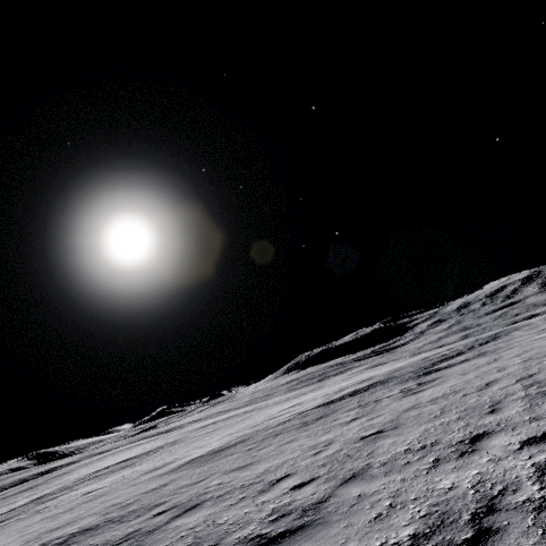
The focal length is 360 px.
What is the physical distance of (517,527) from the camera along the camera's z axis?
3.39m

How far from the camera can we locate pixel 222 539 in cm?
595

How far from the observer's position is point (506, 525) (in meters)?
3.48

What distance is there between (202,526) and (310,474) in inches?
86.5

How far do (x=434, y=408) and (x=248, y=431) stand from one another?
1314 centimetres

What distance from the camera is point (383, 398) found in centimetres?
1337

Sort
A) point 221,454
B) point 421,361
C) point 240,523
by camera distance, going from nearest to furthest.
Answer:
point 240,523 < point 221,454 < point 421,361

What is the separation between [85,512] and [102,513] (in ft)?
7.05

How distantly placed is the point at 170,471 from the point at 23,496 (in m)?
27.0

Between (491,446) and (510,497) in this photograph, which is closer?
(510,497)

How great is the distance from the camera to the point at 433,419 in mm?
7866

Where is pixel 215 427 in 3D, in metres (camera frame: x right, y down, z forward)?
(-4.44, 12.49, 30.30)

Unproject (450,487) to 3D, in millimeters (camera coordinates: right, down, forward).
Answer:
(2292, 2753, 4631)

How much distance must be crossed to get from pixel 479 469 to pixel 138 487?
44.6 ft

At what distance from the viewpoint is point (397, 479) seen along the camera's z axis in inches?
218

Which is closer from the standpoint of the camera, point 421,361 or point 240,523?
point 240,523

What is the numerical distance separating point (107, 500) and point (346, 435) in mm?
10311

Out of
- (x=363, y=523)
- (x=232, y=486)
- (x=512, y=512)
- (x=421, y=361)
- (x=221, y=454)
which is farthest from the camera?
(x=421, y=361)

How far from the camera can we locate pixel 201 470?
12797 mm

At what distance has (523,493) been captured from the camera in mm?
3855

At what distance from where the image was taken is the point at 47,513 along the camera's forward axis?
17.3 m

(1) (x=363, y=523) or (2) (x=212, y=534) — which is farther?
(2) (x=212, y=534)

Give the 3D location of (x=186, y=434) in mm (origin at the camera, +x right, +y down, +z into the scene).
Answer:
(-7800, 14932, 34939)
